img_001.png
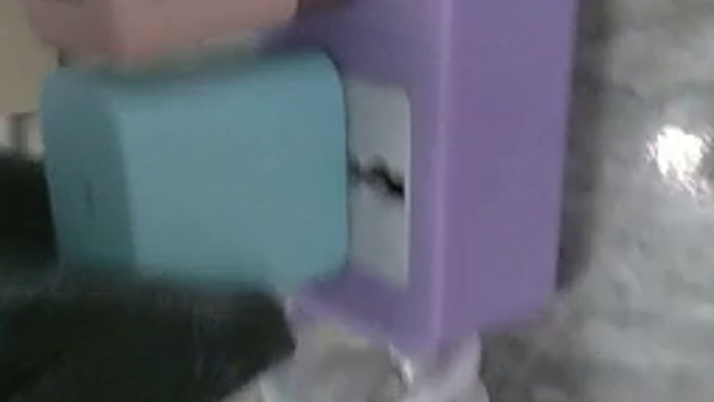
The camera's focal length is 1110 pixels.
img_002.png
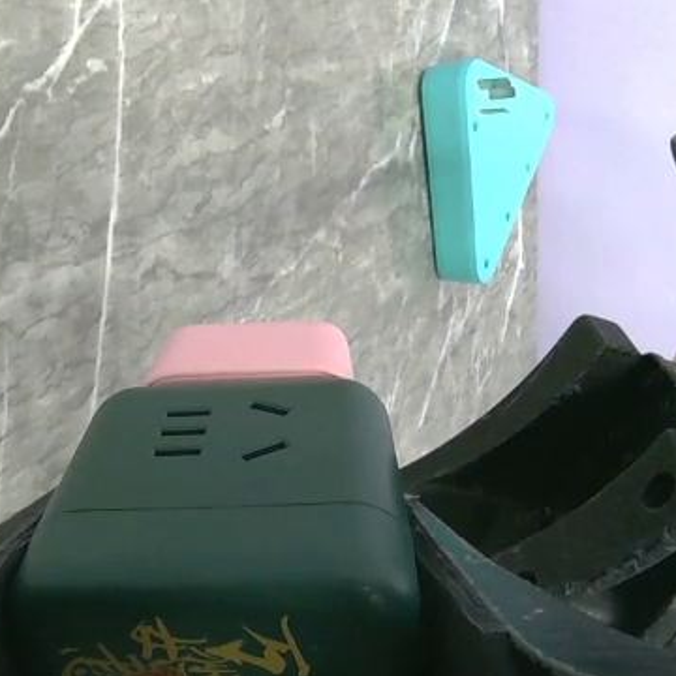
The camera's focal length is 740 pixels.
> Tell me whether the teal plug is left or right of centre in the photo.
right
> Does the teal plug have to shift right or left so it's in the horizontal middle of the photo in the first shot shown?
right
